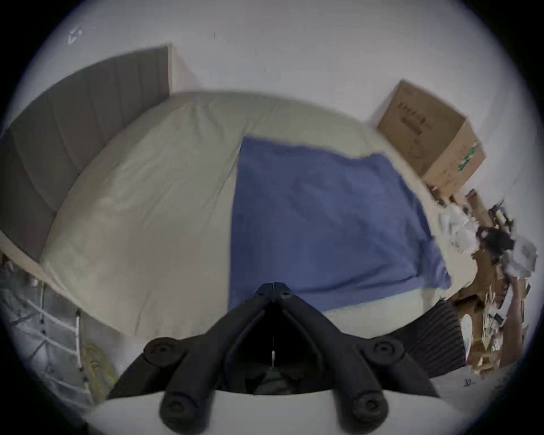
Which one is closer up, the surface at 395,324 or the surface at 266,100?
the surface at 395,324
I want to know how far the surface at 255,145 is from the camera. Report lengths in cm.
approximately 41.7 cm
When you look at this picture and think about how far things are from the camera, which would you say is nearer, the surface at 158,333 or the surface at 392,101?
the surface at 158,333
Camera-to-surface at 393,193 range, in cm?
approximately 43.8 cm
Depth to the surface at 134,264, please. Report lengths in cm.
approximately 19.4 cm
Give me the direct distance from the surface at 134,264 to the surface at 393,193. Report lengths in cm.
approximately 69.7 cm
